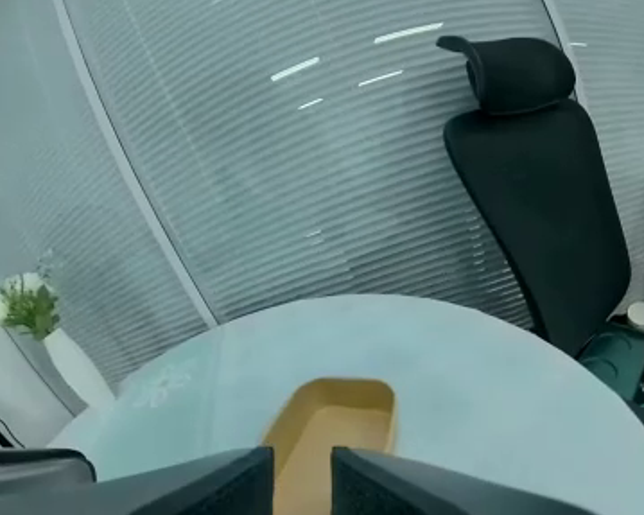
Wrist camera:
Comparing point (359, 331) and point (295, 296), the more distant object is point (295, 296).
The depth of point (117, 429) is 356 millimeters.
In this photo, of point (241, 244) and point (149, 435), the more distant one is point (241, 244).
The estimated depth of point (151, 270) from the camera is 674 millimeters.
Seen from the camera, point (88, 237) lies at a depth of 648 millimeters.
